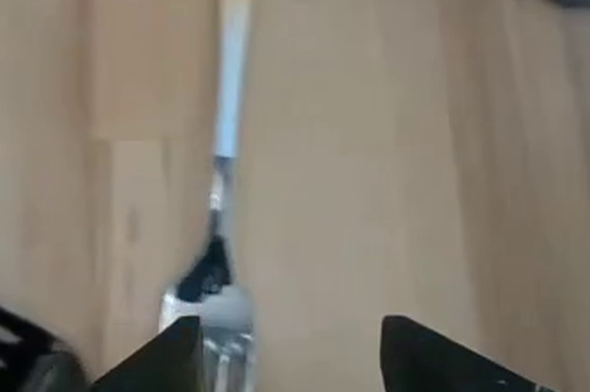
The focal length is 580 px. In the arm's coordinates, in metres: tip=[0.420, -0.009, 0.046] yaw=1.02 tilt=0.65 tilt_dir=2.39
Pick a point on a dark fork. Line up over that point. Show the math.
Dark fork: pixel (36, 369)
Spot straight below the gripper: (258, 356)
Offset right in the picture: about -0.058 m
Offset up in the picture: about -0.004 m
Picture right, in the arm's axes = (cos(yaw), sin(yaw)) = (cos(1.02), sin(1.02)) = (0.523, 0.852)
Picture up, in the arm's axes = (-sin(yaw), cos(yaw)) = (-0.852, 0.523)
Move = offset right * picture right + offset up * picture up = -0.058 * (0.523, 0.852) + (-0.004) * (-0.852, 0.523) = (-0.027, -0.052) m
Target = tip + move = (0.420, -0.009) + (-0.027, -0.052) = (0.393, -0.061) m
Length of the move = sqrt((-0.027)^2 + (-0.052)^2) = 0.059 m
Lined up before moving (within 0.02 m)? 0.059 >= 0.02, so no
